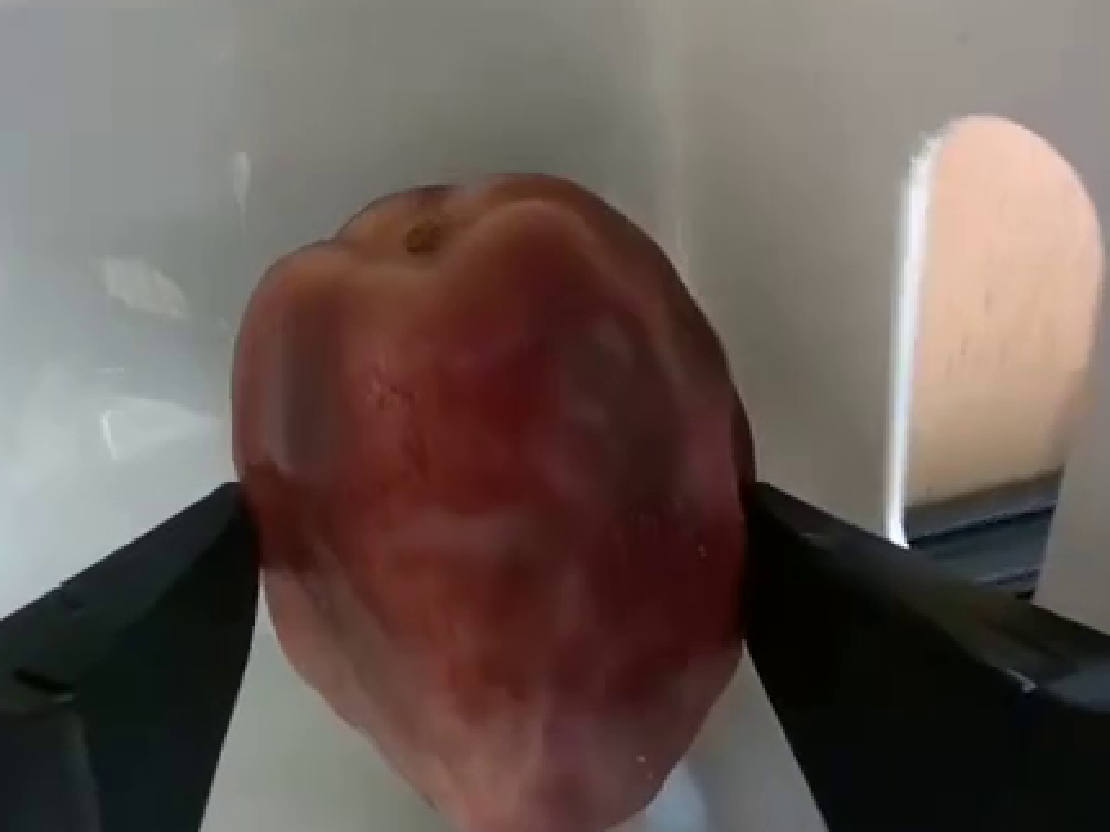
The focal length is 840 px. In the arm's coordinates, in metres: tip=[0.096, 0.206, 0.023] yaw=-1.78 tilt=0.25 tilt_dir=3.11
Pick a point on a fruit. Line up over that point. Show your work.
Fruit: at (493, 506)
Going straight down, the gripper lands at: (516, 531)
Error right in the picture ≈ -0.006 m
Error up in the picture ≈ 0.023 m
Picture right, in the arm's axes = (cos(yaw), sin(yaw)) = (cos(-1.78), sin(-1.78)) = (-0.208, -0.978)
Picture up, in the arm's axes = (-sin(yaw), cos(yaw)) = (0.978, -0.208)
Move = error right · picture right + error up · picture up = -0.006 · (-0.208, -0.978) + 0.023 · (0.978, -0.208) = (0.024, 0.001) m
New position = tip + move = (0.096, 0.206) + (0.024, 0.001) = (0.120, 0.207) m
Distance to move = √(0.024² + 0.001²) = 0.024 m
Lined up to begin with (within 0.02 m)? 0.024 ≥ 0.02, so no
